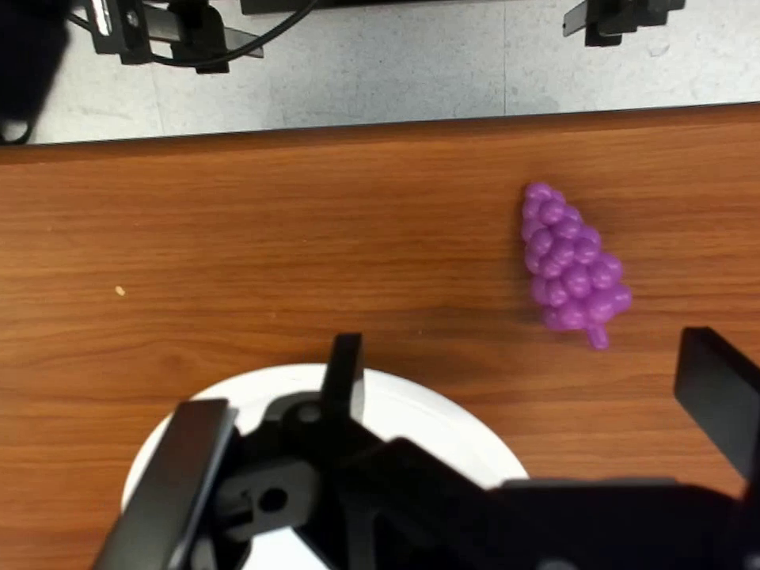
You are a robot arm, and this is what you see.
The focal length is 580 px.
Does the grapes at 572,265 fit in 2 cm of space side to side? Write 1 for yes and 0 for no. 0
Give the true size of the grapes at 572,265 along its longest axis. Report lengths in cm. 8.2 cm.
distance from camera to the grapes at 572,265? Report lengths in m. 0.250 m.
